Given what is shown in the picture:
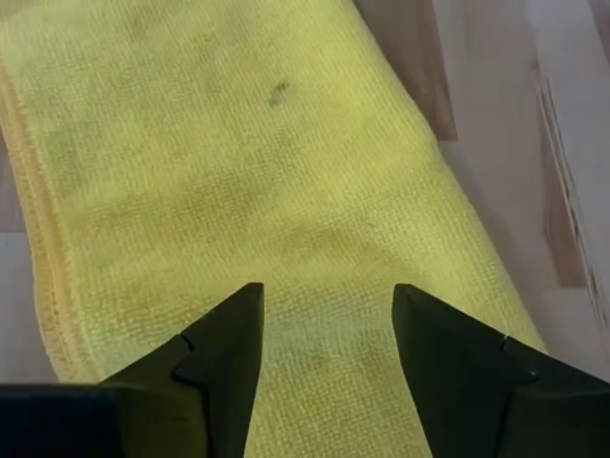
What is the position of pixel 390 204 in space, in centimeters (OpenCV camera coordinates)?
(3.0, -0.9, 14.8)

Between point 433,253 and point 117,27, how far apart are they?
15.1cm

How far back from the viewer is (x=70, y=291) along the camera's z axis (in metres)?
0.129

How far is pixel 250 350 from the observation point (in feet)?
0.283

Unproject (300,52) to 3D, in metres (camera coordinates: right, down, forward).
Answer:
(-0.002, -0.072, 0.169)

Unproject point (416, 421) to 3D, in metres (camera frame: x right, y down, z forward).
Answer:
(0.034, 0.060, 0.127)

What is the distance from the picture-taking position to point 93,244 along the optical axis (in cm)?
13.5

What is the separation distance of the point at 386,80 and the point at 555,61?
0.310 ft

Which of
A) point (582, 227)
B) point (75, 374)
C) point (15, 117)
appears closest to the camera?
point (75, 374)

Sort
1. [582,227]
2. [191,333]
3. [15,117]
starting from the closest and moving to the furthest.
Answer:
[191,333] → [15,117] → [582,227]

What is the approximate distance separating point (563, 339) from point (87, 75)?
0.671 feet

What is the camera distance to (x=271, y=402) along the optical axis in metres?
0.125

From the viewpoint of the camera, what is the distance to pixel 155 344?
0.416 ft

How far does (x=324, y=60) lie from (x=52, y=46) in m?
0.107

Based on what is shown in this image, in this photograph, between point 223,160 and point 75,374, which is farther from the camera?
point 223,160

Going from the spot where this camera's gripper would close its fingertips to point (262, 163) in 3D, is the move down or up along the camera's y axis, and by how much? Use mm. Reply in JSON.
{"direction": "up", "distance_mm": 44}

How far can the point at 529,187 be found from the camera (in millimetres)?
171

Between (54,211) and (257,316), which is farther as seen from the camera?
(54,211)

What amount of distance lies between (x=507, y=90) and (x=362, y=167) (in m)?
0.087

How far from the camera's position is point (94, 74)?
156mm

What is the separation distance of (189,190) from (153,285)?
3.6 centimetres

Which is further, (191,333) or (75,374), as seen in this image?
(75,374)

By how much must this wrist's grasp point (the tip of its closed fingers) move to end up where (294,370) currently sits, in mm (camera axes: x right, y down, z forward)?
(-12, 25, 19)

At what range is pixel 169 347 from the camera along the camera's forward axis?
6.8 cm

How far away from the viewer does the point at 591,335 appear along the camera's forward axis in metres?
0.154

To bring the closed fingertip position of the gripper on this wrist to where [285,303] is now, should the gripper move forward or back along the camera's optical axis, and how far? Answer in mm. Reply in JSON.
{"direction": "forward", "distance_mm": 26}

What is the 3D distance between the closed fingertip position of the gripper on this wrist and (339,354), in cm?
3.0
